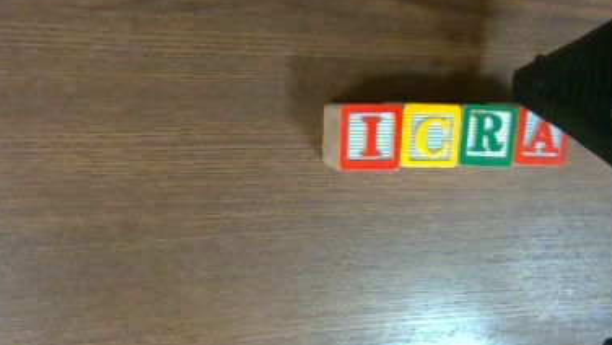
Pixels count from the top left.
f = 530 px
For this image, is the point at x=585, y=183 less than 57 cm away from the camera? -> Yes.
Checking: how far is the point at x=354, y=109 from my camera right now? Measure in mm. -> 243 mm.
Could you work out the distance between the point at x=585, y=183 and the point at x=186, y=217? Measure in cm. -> 23.2 cm.
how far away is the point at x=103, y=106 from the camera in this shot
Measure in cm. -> 24.6 cm.
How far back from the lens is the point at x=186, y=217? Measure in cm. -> 26.3 cm.
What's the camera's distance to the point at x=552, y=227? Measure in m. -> 0.314 m.
